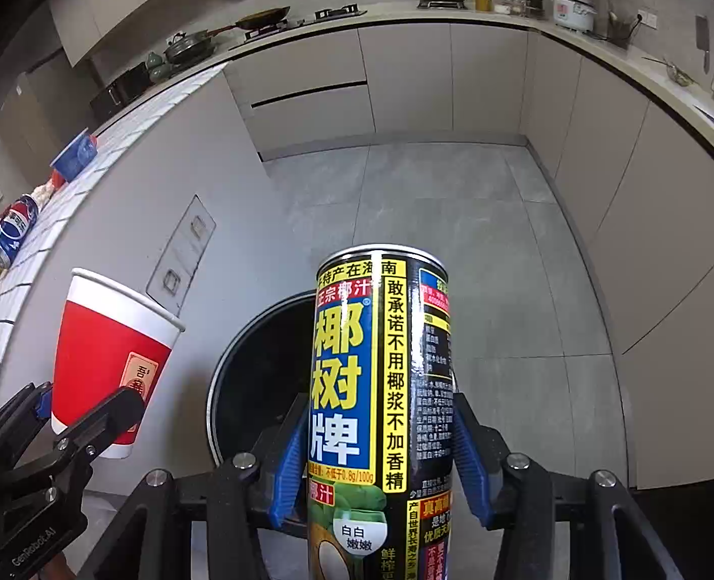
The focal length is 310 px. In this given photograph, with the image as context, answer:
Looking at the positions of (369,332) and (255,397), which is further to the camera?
(255,397)

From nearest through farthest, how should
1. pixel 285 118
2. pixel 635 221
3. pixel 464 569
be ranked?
pixel 464 569, pixel 635 221, pixel 285 118

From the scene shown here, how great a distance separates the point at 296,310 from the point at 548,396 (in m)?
0.853

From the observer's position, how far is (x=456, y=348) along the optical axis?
3.092 ft

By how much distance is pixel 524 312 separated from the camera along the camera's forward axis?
96.2 centimetres

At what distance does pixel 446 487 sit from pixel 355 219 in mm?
1338

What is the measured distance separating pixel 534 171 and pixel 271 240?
55.46 inches

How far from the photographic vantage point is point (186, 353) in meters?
0.415

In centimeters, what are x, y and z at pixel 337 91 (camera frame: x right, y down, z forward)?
(-12.2, -107.1, 142.3)

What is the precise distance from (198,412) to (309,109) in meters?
1.649

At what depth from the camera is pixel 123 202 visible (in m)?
0.280

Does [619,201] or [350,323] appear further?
[619,201]

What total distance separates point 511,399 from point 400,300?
907 mm

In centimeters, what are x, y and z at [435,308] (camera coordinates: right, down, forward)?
(2.4, 0.6, 9.5)

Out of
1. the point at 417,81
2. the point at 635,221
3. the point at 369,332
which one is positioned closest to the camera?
the point at 369,332

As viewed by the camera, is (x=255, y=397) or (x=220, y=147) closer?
(x=255, y=397)

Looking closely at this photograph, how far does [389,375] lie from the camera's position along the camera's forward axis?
0.270 feet

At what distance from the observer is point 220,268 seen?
51.4 centimetres

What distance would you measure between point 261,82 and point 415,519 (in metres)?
1.867

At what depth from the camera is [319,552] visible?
0.225 feet

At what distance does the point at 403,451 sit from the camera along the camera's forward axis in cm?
7.4

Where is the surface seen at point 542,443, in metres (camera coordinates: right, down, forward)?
(0.541, 0.441, 0.710)

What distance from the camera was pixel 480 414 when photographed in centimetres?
80.8
